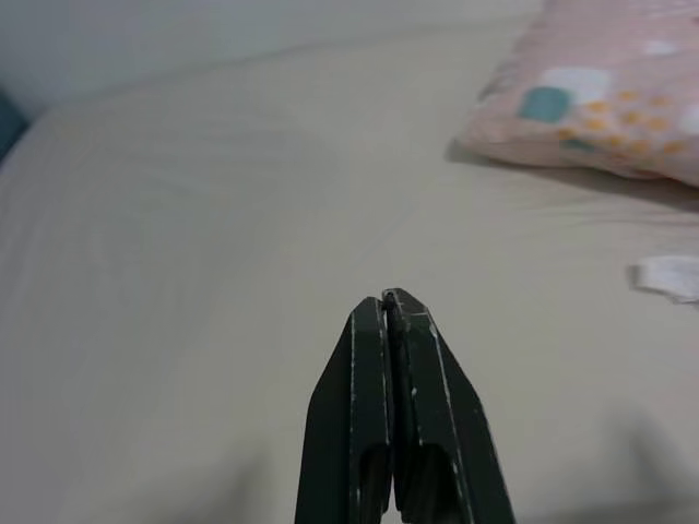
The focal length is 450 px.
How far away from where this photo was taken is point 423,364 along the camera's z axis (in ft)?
0.249

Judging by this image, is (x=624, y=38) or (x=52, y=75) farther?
(x=52, y=75)

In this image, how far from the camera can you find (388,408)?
71mm

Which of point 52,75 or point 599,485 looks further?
point 52,75

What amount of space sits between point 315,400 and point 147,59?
0.969 m

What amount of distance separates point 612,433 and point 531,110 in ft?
1.065

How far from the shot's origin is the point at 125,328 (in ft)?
1.613

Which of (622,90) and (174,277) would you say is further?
(174,277)

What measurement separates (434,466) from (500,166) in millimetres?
532

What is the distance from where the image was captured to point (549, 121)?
0.470 m

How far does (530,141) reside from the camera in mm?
489

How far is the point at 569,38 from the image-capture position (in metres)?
0.510

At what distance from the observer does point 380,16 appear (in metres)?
0.854

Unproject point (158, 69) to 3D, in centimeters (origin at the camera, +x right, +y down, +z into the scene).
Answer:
(-38.4, -37.5, 87.5)

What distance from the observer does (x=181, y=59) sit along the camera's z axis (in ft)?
2.845

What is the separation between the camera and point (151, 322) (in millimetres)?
489

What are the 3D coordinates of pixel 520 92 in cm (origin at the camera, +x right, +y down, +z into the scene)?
(18.3, -18.5, 49.2)

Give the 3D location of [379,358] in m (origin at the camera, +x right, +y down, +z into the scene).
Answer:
(0.005, 0.017, 0.079)

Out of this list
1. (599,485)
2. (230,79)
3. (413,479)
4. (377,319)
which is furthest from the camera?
(230,79)

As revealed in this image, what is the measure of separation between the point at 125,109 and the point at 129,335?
53.7 centimetres

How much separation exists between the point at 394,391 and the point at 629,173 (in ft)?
1.686

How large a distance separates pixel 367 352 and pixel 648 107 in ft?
1.598

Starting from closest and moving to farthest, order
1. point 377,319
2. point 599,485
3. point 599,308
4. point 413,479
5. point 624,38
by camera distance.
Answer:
point 413,479, point 377,319, point 599,485, point 599,308, point 624,38
